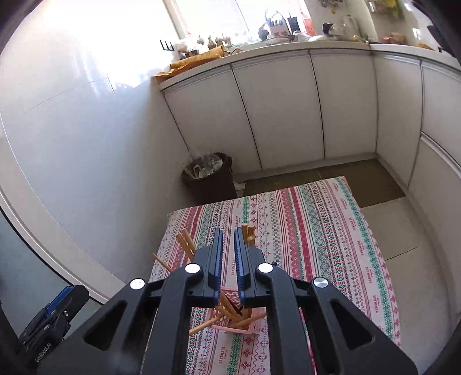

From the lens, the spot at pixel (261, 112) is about 0.842 metres away.
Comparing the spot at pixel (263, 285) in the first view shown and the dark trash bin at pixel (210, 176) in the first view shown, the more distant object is the dark trash bin at pixel (210, 176) in the first view shown.
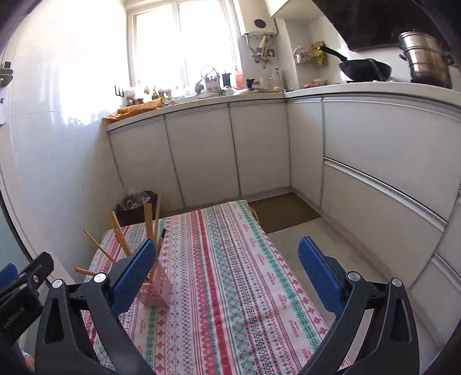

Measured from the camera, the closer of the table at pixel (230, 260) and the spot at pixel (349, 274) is the spot at pixel (349, 274).
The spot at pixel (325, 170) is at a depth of 0.857 metres.
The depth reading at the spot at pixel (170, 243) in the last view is 0.537 metres.
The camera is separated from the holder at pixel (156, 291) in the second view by 0.296 metres.
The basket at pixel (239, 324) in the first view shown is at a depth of 0.234 metres.
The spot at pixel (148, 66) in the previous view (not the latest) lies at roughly 0.704 metres from the camera.
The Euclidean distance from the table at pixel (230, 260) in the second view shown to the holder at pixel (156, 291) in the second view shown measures 0.215 metres.
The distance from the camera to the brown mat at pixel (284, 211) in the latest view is 1.167 metres.
